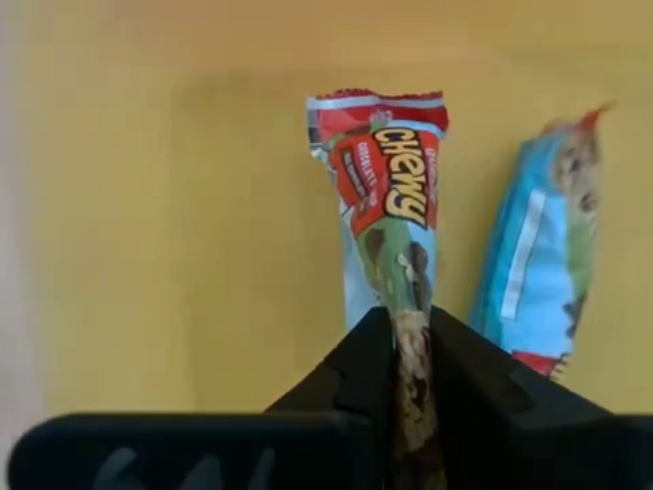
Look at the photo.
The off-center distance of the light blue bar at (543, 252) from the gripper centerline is 49 millimetres to the right.
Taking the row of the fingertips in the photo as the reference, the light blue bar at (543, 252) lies above it.
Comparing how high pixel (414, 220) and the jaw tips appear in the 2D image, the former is higher.
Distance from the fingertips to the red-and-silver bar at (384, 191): 33 millimetres.
